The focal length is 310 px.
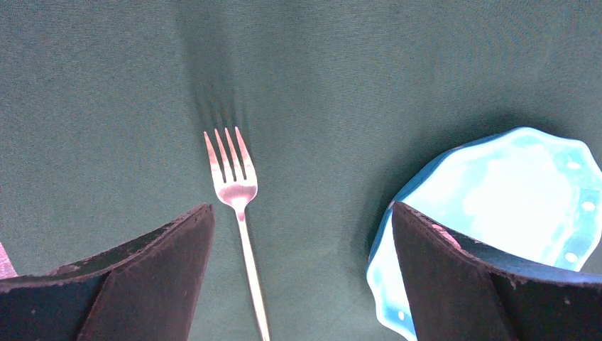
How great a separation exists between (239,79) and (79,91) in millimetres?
85

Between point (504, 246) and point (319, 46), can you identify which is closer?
point (319, 46)

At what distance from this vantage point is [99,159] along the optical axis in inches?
6.95

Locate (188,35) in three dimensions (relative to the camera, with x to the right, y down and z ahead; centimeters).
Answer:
(-6.2, -7.2, 16.0)

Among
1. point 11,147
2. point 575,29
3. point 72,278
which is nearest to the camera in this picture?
point 72,278

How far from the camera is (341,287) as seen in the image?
25.0 centimetres

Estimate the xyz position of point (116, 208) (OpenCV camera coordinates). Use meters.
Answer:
(-0.118, 0.023, 0.189)

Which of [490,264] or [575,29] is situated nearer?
[490,264]

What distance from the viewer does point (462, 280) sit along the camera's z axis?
0.270ft

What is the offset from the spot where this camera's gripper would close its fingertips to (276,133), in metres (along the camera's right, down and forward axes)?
(-0.016, -0.042, 0.041)

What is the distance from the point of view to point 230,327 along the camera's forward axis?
0.244 metres

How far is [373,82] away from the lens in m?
0.188

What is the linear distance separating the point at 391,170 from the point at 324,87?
76 mm

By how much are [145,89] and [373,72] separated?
13.1 cm

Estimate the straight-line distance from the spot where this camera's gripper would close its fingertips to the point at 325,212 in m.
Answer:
0.072

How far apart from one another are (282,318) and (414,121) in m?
0.185

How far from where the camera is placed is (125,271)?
0.076m

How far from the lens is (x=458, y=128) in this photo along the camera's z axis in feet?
0.693

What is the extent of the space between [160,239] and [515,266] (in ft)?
0.329

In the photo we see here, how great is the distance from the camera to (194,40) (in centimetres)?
16.2

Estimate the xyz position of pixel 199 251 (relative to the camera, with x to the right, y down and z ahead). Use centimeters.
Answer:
(-4.5, 3.4, 12.8)

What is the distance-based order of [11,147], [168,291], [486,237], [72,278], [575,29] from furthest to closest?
[486,237] > [575,29] > [11,147] > [168,291] > [72,278]

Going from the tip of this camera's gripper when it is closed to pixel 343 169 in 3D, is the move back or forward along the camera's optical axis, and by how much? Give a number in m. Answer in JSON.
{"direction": "forward", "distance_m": 0.059}

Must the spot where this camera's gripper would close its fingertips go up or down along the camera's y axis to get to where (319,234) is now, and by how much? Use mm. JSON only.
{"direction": "down", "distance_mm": 27}

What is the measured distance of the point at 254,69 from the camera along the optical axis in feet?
0.568

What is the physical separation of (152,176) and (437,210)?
19.6 cm

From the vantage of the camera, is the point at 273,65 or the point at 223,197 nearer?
the point at 273,65
